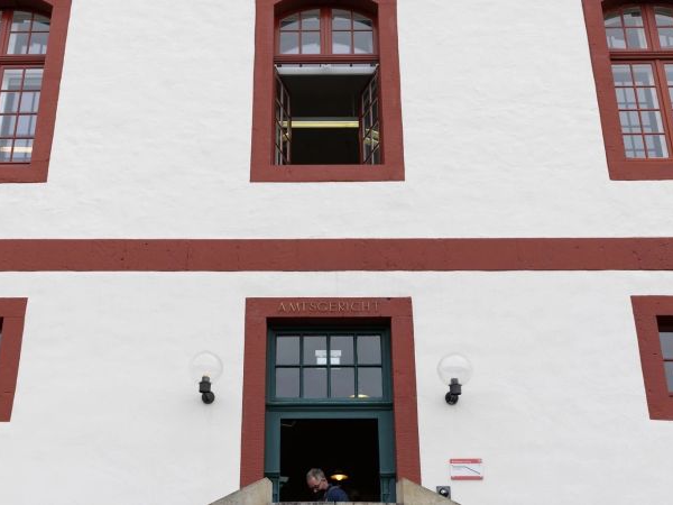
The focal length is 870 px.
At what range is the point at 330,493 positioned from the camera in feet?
27.0

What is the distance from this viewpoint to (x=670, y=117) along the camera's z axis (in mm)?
9285

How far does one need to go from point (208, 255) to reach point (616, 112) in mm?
4465

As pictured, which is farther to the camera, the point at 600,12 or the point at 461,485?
the point at 600,12

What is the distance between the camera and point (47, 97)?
9.06 m

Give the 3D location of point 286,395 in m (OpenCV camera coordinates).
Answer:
(-0.47, 1.34, 8.11)

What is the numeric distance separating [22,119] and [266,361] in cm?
388

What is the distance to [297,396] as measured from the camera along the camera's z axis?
8.10 m

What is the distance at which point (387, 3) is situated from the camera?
9590 millimetres

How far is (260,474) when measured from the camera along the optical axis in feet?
24.9

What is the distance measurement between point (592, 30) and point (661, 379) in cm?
387

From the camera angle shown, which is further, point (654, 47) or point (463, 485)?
point (654, 47)

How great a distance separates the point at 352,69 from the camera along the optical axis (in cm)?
959

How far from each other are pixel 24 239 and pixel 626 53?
6.67 metres

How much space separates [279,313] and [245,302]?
349 mm

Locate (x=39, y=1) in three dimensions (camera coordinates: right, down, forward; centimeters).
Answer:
(-332, -281, 964)

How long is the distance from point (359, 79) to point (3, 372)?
16.0 feet

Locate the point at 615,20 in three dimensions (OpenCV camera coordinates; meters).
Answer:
(3.15, -2.62, 9.86)

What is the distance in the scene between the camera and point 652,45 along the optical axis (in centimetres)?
967

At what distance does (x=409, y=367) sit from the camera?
313 inches

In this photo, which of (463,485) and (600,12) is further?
(600,12)
